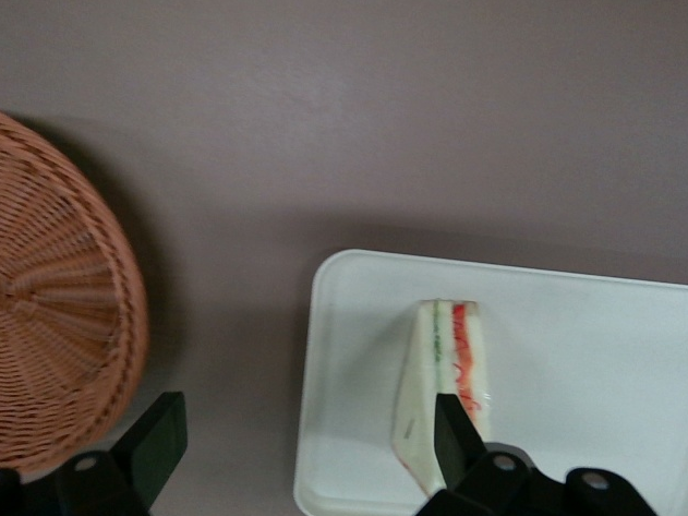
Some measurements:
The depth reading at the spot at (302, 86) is 322 millimeters.
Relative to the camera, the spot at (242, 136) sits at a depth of 330 millimeters.
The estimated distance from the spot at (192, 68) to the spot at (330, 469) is 365 millimeters.
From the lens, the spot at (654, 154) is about 332 millimeters away.
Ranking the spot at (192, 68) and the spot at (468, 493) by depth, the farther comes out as the spot at (192, 68).
